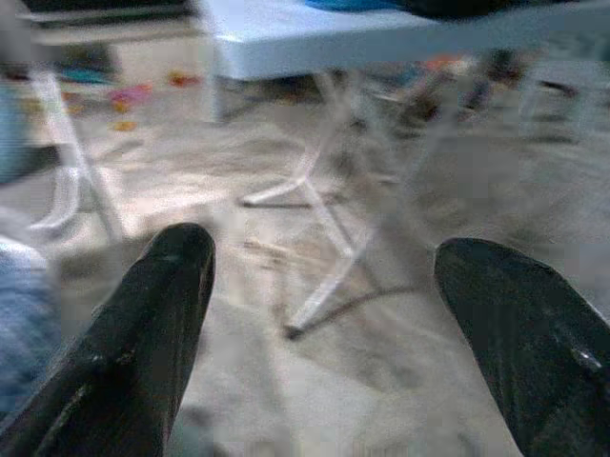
<question>Of the surface at (260, 426) and the surface at (480, 297), which sits deeper in the scene?</question>
<answer>the surface at (260, 426)</answer>
<question>quick q: the surface at (553, 399) farther from cam than the surface at (222, 407)?</question>
<answer>no</answer>
<question>Distance between the surface at (222, 407) and the surface at (456, 244) please
No need to be exact.</question>
<answer>843 millimeters</answer>
